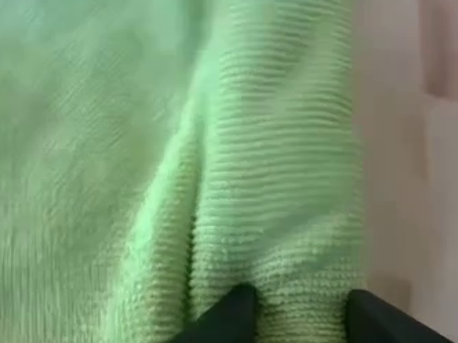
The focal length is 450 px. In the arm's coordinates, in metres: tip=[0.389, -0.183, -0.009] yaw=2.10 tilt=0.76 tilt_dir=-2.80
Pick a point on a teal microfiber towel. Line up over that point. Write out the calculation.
Teal microfiber towel: pixel (93, 163)
Going straight down, the gripper lands at: (308, 311)
Offset right in the image: about -0.057 m
Offset up in the image: about 0.039 m
Image right, in the arm's axes = (cos(yaw), sin(yaw)) = (cos(2.10), sin(2.10)) = (-0.505, 0.863)
Image up, in the arm's axes = (-sin(yaw), cos(yaw)) = (-0.863, -0.505)
Move = offset right * image right + offset up * image up = -0.057 * (-0.505, 0.863) + 0.039 * (-0.863, -0.505) = (-0.005, -0.069) m
New position = tip + move = (0.389, -0.183) + (-0.005, -0.069) = (0.384, -0.252) m
Length of the move = sqrt((-0.005)^2 + (-0.069)^2) = 0.069 m
Lined up before the move (within 0.02 m)? 0.069 >= 0.02, so no
